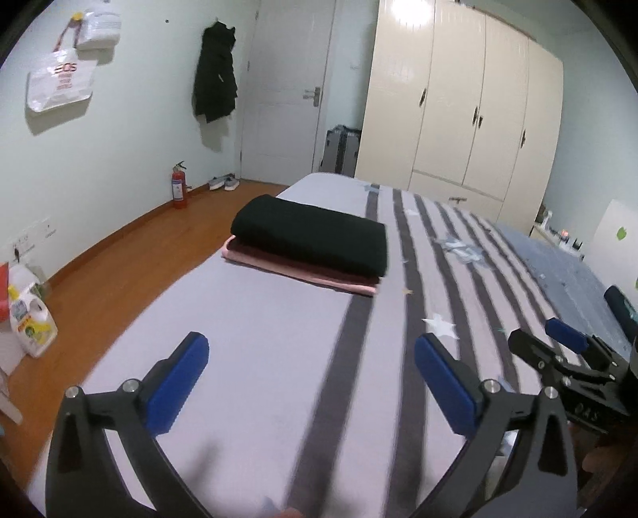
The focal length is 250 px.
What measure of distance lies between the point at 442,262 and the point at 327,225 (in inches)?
11.64

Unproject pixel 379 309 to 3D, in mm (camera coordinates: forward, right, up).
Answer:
(376, 105, -76)

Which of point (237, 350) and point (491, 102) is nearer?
point (237, 350)

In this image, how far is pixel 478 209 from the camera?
1.500m

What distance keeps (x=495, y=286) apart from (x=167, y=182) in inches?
79.43

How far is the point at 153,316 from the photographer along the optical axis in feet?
0.966

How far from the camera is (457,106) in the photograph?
1.187 meters

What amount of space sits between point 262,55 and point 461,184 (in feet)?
6.894

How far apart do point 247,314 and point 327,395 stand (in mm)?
159

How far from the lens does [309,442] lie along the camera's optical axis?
0.195 metres

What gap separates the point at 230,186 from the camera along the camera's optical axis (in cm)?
214.1

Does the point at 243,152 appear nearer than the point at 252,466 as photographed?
No

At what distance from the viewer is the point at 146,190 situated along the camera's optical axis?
1391mm

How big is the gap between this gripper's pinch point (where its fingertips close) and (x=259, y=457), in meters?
0.164

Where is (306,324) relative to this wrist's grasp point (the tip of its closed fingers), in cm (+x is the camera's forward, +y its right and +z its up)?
(20.3, -0.9, -5.2)

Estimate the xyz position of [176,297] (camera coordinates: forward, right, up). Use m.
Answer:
(0.335, -0.209, -0.056)

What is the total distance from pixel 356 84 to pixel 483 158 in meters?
1.212

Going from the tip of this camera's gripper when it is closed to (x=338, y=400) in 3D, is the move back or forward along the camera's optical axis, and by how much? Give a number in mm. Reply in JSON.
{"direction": "forward", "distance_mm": 110}

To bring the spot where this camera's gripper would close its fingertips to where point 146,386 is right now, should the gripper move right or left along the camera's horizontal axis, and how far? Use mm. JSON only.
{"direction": "left", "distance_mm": 59}

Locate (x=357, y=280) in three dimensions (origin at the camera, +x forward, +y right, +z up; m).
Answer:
(0.416, 0.075, -0.033)

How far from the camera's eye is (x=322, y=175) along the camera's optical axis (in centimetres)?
105.8

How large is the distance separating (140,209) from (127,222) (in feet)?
0.474

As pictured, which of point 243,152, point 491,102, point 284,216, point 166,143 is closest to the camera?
point 284,216

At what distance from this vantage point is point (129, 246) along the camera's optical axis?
1.221 metres

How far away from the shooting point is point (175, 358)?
0.084m

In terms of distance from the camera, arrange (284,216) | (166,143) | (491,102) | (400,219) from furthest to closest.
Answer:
1. (166,143)
2. (491,102)
3. (400,219)
4. (284,216)

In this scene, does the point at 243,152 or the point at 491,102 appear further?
the point at 243,152
